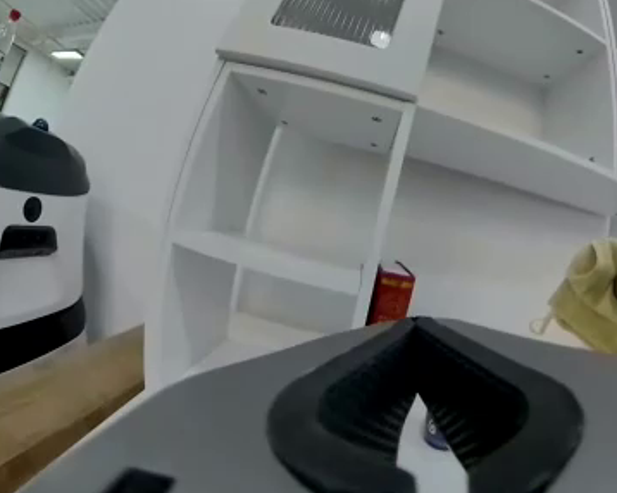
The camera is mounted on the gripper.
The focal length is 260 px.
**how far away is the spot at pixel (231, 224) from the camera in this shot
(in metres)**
Around 0.514 metres.

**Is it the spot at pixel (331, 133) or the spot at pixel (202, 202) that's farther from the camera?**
The spot at pixel (331, 133).

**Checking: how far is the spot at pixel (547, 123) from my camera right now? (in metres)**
Around 0.412 metres.

